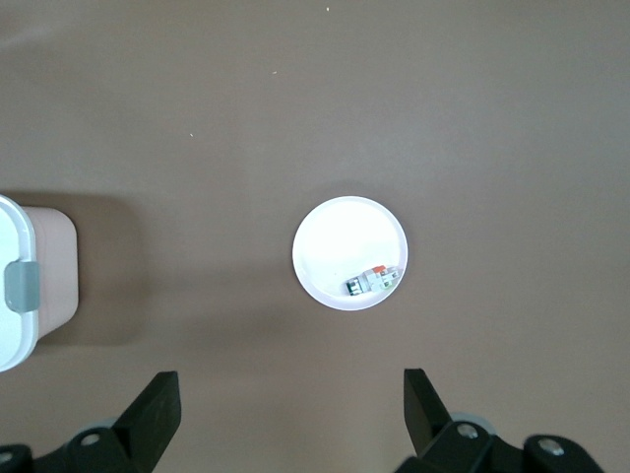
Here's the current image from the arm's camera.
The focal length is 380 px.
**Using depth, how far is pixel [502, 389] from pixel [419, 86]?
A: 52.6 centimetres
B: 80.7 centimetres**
A: 52.6 centimetres

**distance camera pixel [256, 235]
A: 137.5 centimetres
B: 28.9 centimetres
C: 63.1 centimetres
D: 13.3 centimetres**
C: 63.1 centimetres

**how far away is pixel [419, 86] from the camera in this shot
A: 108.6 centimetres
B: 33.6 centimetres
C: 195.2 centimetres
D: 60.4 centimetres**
D: 60.4 centimetres

